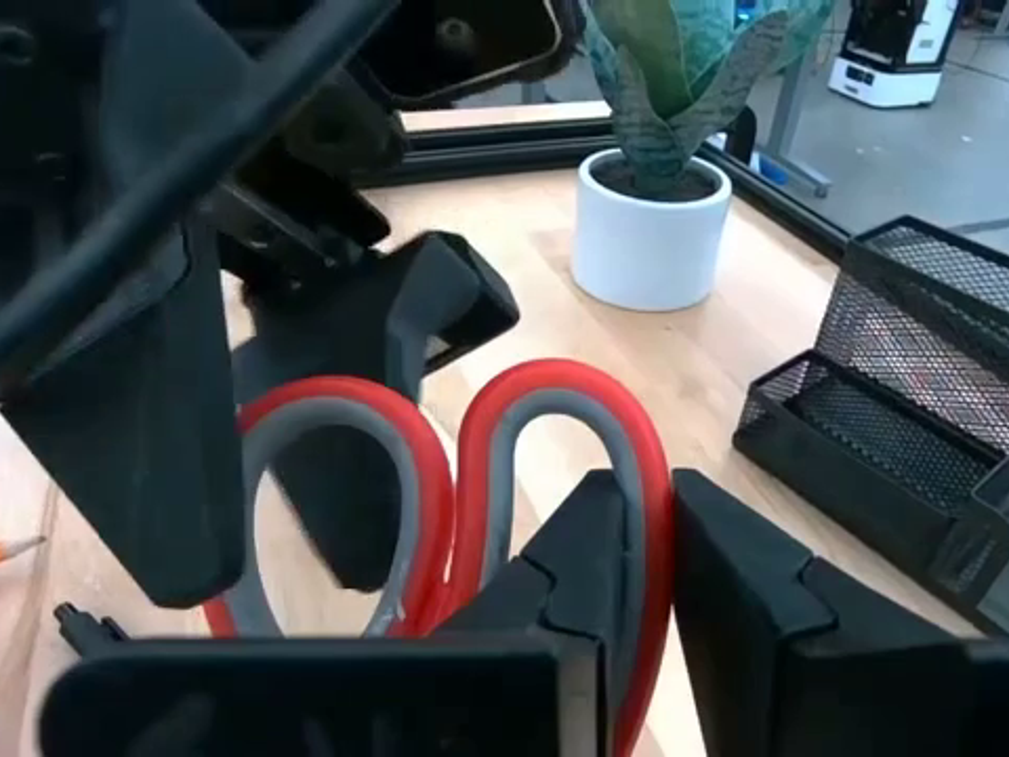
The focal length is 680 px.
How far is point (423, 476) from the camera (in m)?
0.101
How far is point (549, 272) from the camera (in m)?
0.467
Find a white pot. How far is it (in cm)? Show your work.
Position in the image: (646, 242)
Edge pixels: (577, 224), (719, 240)
Apparent size = sqrt((719 - 577)^2 + (240 - 224)^2) = 143 px
Real size ≈ 8.9 cm
Distance = focal length * real size / apparent size = 680 * 8.9 / 143 = 42.3 cm
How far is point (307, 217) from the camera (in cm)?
15.2
